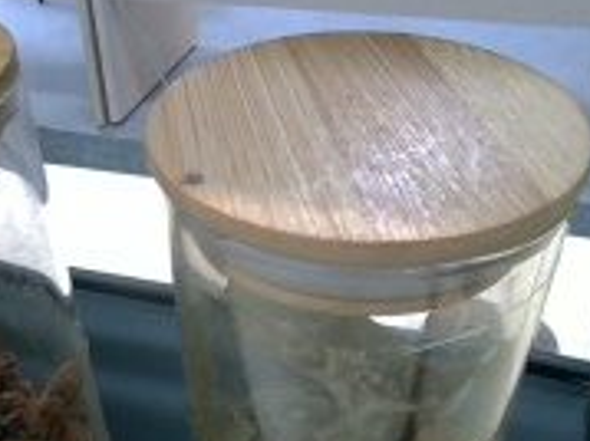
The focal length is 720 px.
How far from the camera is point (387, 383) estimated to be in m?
0.109

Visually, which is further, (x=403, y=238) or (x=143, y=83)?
(x=143, y=83)

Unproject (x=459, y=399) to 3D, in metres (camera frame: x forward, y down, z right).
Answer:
(0.117, 0.029, 0.026)

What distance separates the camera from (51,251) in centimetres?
17.1

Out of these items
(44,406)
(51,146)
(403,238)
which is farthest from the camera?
(51,146)

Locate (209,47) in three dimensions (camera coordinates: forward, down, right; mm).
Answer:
(2136, -513, -261)

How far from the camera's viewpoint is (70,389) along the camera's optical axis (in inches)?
7.38

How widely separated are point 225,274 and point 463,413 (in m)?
0.047

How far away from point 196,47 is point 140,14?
0.387 metres

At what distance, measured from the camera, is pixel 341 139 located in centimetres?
10.9

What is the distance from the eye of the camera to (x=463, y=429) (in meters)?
0.123

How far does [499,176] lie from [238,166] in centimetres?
3.5

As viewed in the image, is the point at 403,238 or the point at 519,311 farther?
the point at 519,311

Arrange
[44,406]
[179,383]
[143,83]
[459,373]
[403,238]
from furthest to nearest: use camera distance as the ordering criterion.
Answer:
[143,83]
[179,383]
[44,406]
[459,373]
[403,238]

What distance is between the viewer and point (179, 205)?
100 millimetres

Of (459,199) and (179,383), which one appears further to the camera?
(179,383)

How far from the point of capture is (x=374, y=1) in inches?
58.16

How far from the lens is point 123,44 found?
1721 millimetres

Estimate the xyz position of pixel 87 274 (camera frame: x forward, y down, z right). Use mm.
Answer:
(317, 25, -95)

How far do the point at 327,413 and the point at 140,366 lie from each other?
181 mm

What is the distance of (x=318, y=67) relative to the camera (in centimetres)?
12.9

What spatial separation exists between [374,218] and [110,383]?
0.678 feet

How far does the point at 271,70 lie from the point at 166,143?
29 mm
